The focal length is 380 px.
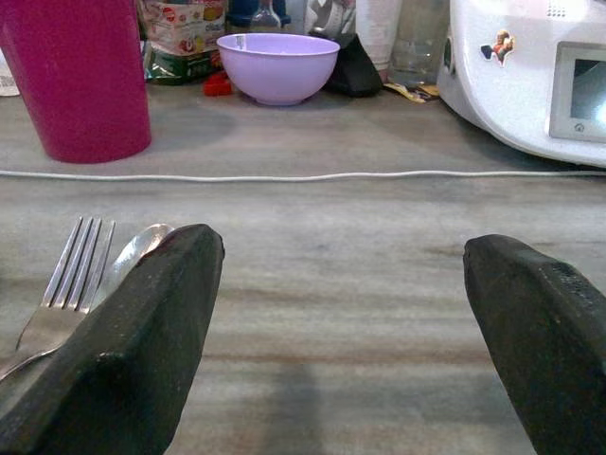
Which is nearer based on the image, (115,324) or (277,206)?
(115,324)

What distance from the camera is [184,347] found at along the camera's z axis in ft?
0.243

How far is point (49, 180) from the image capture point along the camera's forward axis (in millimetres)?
278

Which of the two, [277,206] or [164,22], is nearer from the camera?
[277,206]

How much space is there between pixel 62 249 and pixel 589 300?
0.233 meters

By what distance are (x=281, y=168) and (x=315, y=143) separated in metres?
0.065

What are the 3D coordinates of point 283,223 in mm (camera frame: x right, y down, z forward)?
(-13, 1, 245)

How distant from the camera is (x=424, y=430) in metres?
0.136

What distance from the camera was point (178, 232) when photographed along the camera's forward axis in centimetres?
8.8

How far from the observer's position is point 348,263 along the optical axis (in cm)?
21.4

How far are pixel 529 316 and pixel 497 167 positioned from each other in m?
0.296

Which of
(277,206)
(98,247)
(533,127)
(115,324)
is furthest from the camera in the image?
(533,127)

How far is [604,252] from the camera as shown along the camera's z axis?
0.232 m

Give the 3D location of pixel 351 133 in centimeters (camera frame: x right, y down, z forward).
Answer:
(4.9, -9.1, 39.1)

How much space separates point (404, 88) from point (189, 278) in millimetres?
510

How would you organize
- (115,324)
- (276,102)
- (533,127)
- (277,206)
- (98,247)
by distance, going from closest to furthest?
(115,324)
(98,247)
(277,206)
(533,127)
(276,102)

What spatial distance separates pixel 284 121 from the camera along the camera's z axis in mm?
409

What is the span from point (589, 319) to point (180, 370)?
7.1cm

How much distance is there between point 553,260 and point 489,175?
266mm

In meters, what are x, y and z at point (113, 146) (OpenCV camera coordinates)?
(-0.152, -0.061, 0.305)

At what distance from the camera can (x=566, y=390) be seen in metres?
0.063

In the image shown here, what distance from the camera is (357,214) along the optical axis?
10.13 inches

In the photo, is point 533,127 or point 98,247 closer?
point 98,247
